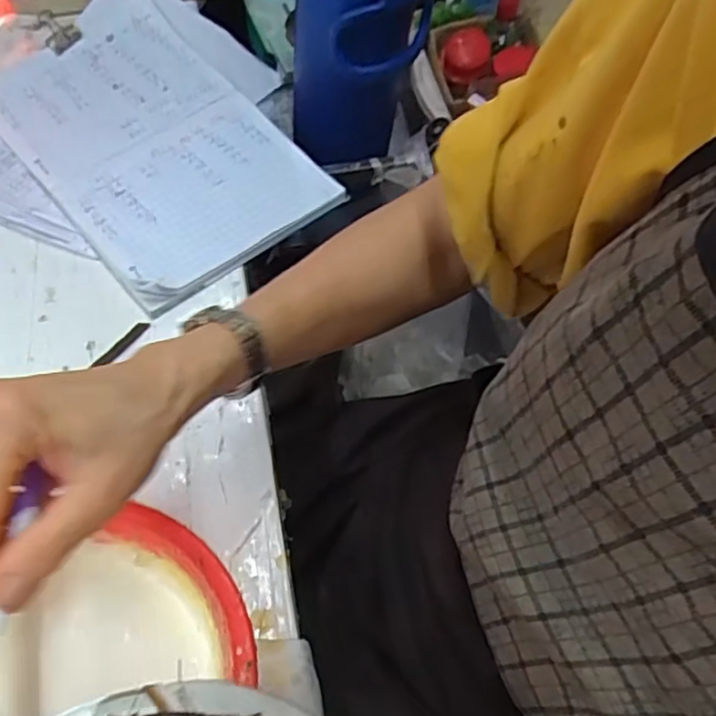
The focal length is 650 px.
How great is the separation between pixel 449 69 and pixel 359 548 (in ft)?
1.583

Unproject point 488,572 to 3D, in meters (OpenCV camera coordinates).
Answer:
(0.059, 0.106, 0.326)

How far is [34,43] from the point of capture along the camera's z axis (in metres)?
0.643

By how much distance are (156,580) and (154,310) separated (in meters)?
0.217

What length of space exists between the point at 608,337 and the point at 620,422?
30mm

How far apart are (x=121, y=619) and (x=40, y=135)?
0.436 metres

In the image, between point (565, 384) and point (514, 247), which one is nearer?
point (565, 384)

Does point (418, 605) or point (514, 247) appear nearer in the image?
point (514, 247)

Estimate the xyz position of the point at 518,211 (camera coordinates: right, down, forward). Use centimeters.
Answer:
(7.0, -6.6, 35.0)

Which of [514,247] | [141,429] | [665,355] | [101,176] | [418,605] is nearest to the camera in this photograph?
[665,355]

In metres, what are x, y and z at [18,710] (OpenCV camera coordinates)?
(-0.198, 0.207, 0.327)

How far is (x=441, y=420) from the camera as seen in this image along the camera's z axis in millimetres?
509

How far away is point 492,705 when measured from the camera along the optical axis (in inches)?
15.36

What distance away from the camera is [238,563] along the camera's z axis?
1.376ft

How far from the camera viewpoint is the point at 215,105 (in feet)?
2.043

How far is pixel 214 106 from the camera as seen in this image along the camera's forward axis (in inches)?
24.46

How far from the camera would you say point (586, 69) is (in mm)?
298

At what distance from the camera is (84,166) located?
55.5 cm

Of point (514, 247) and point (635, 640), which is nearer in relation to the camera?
point (635, 640)

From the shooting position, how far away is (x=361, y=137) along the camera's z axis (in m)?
0.740

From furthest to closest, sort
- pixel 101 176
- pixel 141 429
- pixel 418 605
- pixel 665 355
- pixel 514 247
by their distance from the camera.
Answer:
pixel 101 176 → pixel 418 605 → pixel 514 247 → pixel 141 429 → pixel 665 355

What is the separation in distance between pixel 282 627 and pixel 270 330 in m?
0.197

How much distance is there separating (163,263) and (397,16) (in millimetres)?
264
